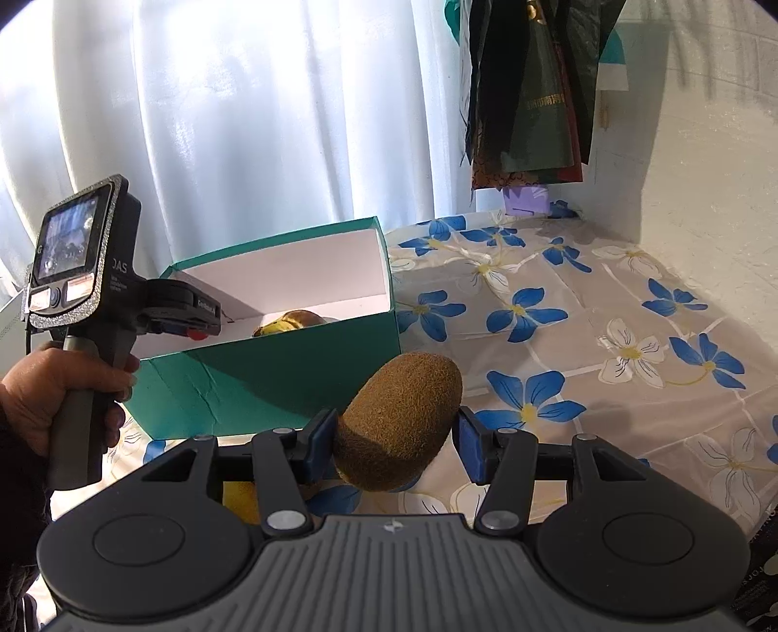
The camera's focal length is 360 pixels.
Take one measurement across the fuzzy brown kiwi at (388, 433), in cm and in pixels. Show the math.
True size ~ 6.0 cm
Edge pixels: (349, 484), (448, 358)
Apparent size = sqrt((448 - 349)**2 + (484 - 358)**2) = 160 px
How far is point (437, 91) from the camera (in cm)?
52.7
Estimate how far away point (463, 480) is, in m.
0.261
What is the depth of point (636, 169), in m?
0.442
